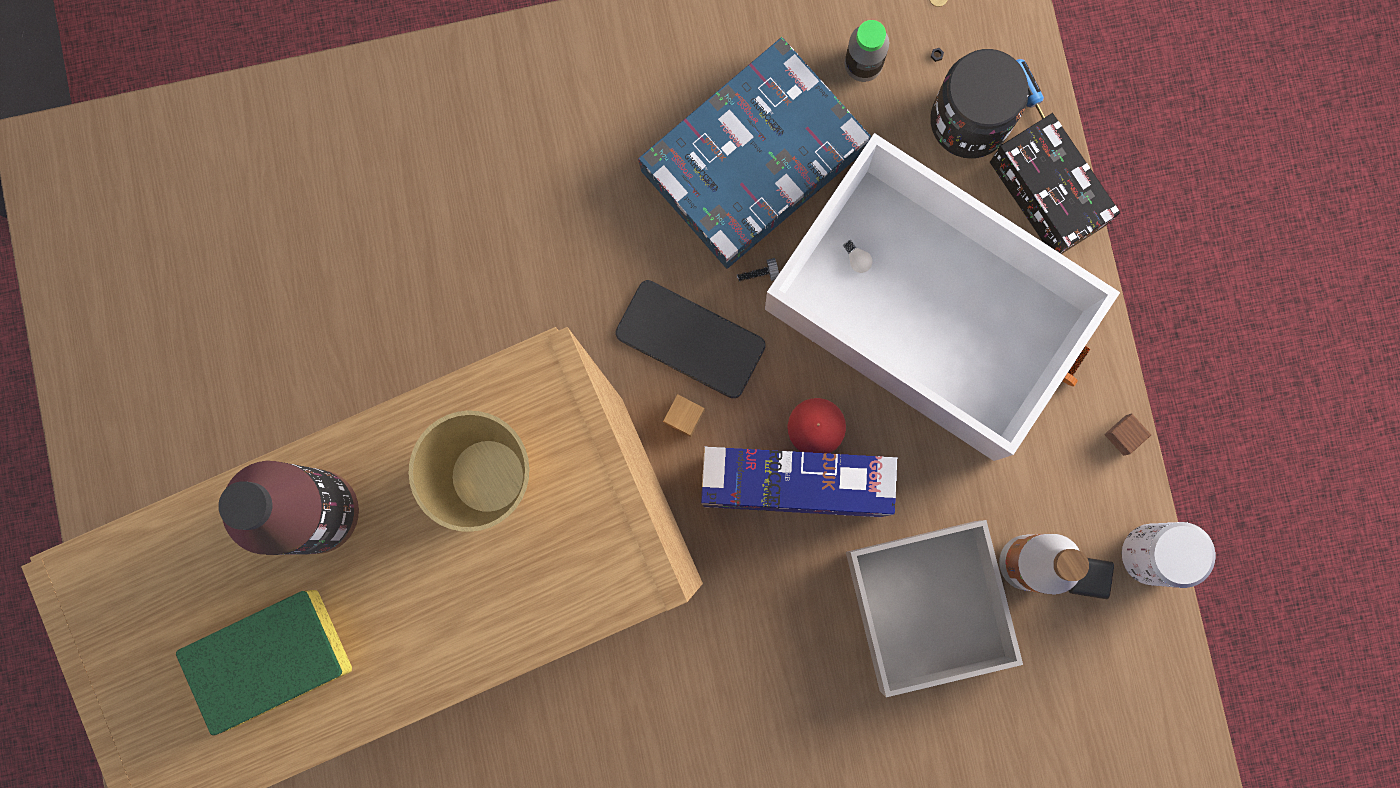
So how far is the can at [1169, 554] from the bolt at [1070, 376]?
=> Roughly 0.2 metres
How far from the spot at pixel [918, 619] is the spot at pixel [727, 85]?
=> Roughly 0.6 metres
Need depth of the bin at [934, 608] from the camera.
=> Roughly 1.7 metres
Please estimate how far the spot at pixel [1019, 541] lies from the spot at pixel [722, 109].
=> Roughly 0.6 metres
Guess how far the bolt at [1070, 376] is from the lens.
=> Roughly 1.7 metres
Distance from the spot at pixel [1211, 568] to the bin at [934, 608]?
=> Roughly 0.3 metres
